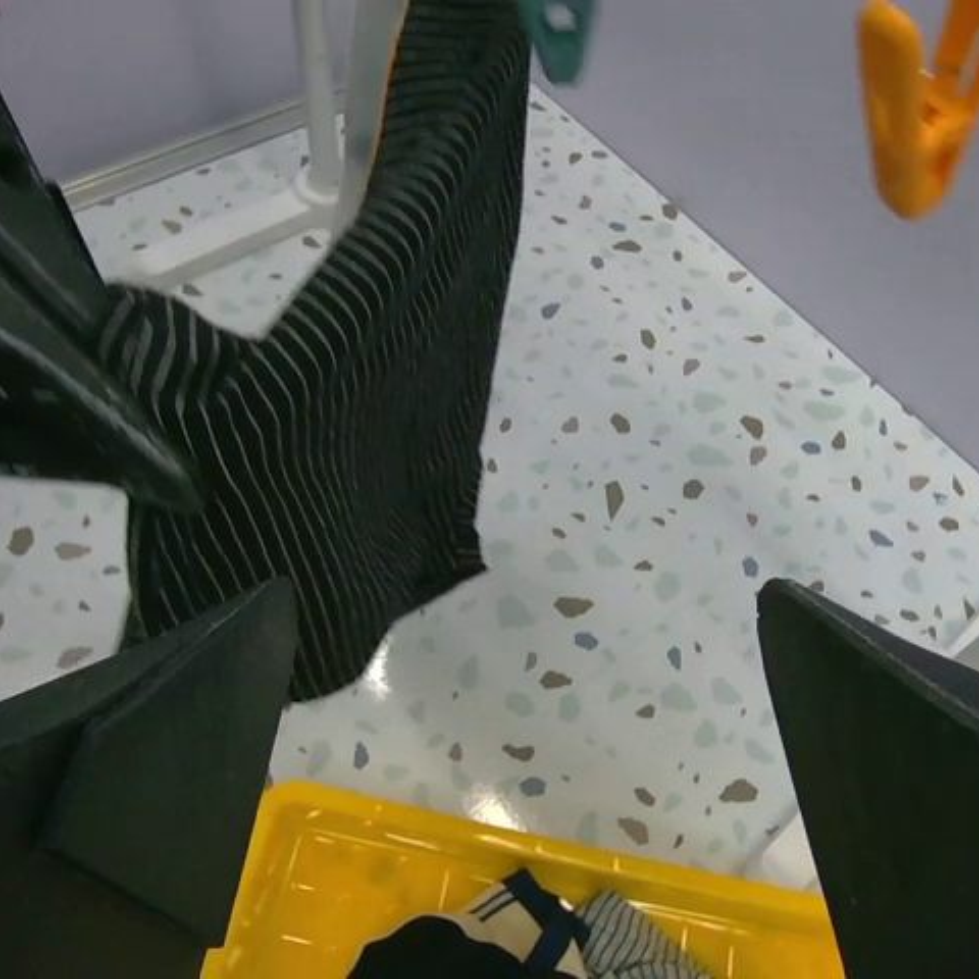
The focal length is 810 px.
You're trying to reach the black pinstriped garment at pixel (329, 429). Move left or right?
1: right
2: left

2

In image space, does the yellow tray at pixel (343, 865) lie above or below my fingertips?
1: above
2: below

2

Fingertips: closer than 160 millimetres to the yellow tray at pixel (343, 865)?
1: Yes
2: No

2

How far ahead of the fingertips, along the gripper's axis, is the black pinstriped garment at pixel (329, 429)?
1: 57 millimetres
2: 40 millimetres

1

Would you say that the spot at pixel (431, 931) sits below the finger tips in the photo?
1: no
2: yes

2

